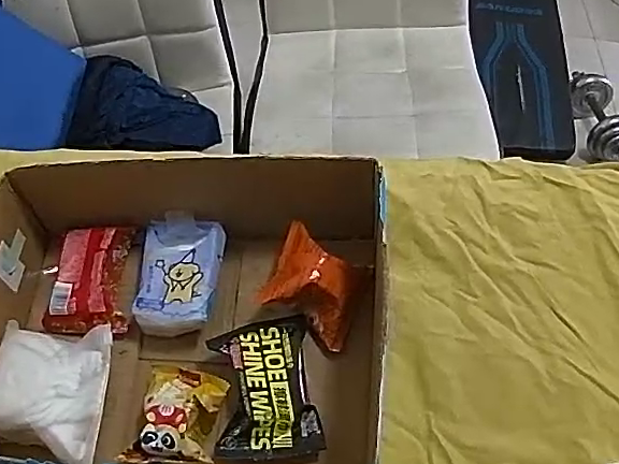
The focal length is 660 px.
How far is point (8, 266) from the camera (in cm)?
55.8
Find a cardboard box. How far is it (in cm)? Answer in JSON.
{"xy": [254, 197], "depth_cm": 55.9}
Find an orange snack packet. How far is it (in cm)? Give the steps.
Position in the image: (325, 284)
Endpoints: (276, 260), (351, 313)
Apparent span = √((351 − 276)² + (313 − 260)²) = 92 px
Physical span ≈ 7.5 cm
Distance from the camera = focal length × physical span ÷ apparent span = 660 × 7.5 ÷ 92 = 53.8 cm
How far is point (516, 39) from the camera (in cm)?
158.9
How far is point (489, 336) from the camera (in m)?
0.550
